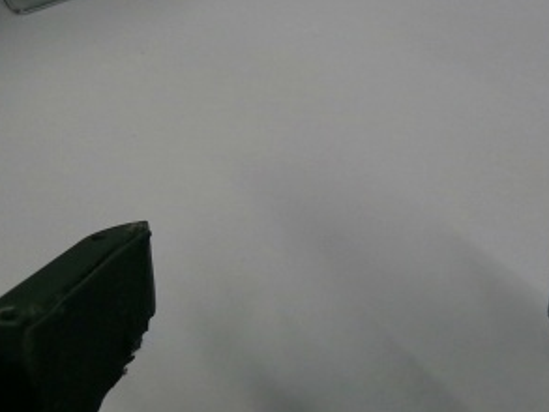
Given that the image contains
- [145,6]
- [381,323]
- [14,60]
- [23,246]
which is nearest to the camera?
[381,323]

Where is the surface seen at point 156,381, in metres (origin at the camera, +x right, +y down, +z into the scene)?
(-0.036, 0.055, 0.131)

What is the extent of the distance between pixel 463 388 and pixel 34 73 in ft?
0.88

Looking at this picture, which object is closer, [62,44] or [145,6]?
[62,44]

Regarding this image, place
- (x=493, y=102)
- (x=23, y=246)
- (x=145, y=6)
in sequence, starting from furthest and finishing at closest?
1. (x=145, y=6)
2. (x=493, y=102)
3. (x=23, y=246)

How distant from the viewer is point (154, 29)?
0.27 metres

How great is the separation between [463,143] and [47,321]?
0.17m

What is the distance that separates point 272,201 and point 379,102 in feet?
0.27

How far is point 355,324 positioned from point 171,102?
0.493 ft

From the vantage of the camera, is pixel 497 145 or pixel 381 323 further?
pixel 497 145

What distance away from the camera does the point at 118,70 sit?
24.3 cm

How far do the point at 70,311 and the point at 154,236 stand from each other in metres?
0.10

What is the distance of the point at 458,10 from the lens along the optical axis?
25.3 cm

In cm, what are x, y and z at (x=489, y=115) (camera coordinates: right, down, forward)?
(10.5, -4.4, 18.9)

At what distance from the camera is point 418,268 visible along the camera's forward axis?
0.14 m

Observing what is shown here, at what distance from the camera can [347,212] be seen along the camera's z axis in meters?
0.16

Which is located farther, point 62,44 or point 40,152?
point 62,44

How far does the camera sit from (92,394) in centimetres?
7.1

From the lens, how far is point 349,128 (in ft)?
0.63

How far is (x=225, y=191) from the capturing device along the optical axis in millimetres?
176

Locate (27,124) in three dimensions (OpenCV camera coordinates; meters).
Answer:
(-0.125, -0.042, 0.219)

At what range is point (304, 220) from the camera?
0.16m

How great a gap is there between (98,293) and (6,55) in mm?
257
